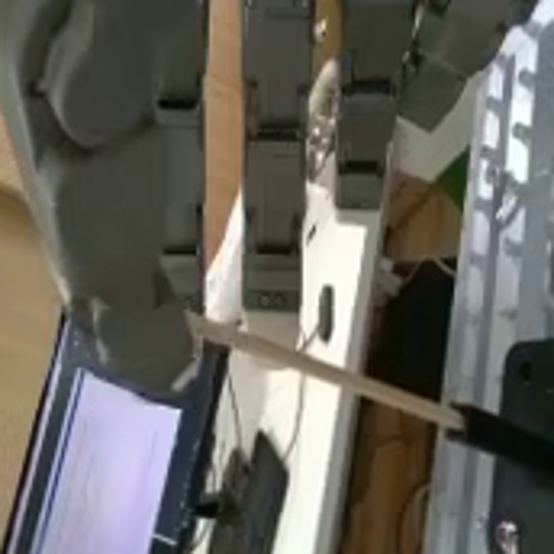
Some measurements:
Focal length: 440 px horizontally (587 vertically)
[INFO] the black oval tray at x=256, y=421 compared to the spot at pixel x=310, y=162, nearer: Black oval tray not visible
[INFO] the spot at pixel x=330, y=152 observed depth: 0.672 meters
